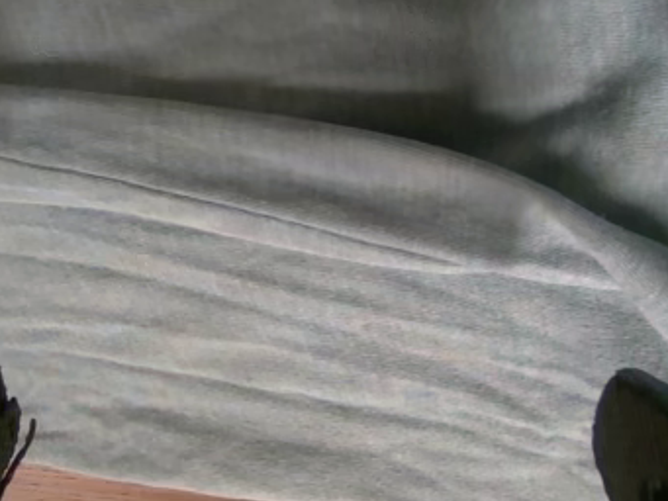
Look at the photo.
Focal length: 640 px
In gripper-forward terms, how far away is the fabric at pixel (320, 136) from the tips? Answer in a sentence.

Ignoring sideways offset, the fabric at pixel (320, 136) is ahead of the fingertips along the tool axis by 56 mm.

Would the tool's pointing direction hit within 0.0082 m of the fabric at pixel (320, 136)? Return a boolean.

False

